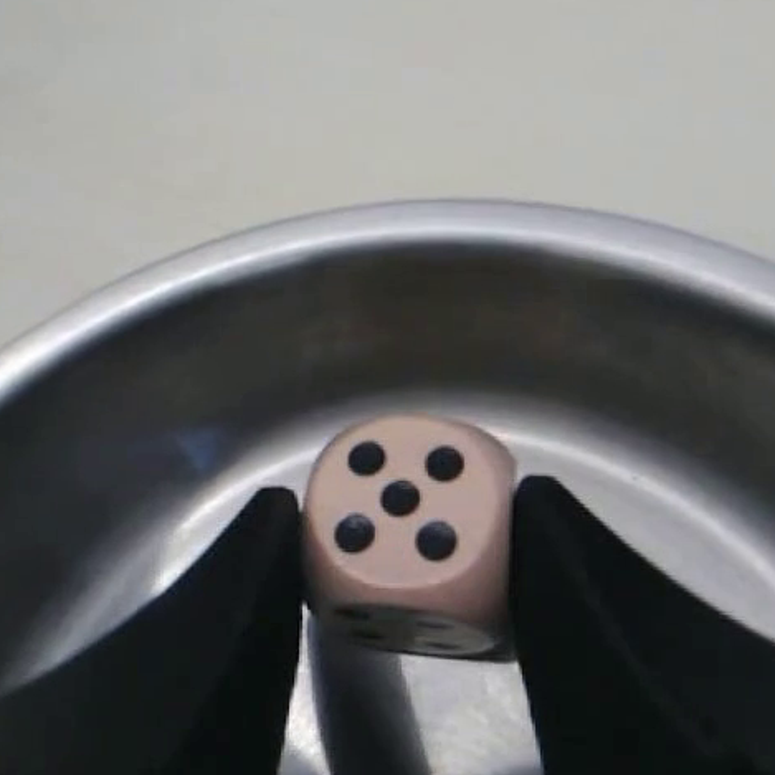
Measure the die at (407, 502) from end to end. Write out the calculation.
Physical size ≈ 3.7 cm
Edge pixels: (401, 651), (412, 415)
Apparent size = sqrt((412 - 401)^2 + (651 - 415)^2) = 236 px
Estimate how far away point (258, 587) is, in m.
0.09
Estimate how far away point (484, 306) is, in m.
0.14
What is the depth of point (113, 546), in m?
0.15
